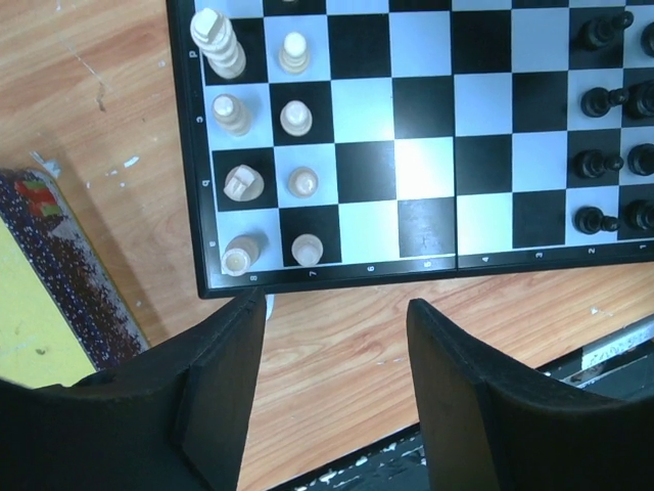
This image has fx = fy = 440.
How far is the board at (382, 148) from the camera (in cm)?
24.0
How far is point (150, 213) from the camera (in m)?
0.24
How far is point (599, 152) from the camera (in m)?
0.24
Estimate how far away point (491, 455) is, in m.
0.07
